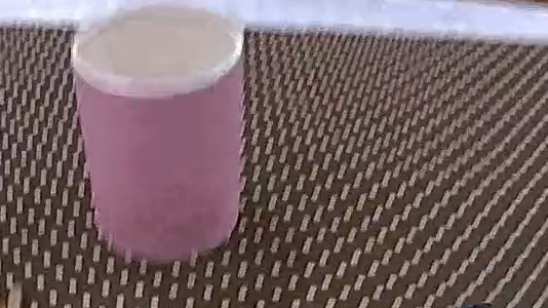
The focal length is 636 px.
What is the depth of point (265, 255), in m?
0.33
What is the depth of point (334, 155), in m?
0.39
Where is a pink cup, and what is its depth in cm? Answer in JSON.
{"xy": [160, 140], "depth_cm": 28.2}
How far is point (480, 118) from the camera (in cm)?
42.0
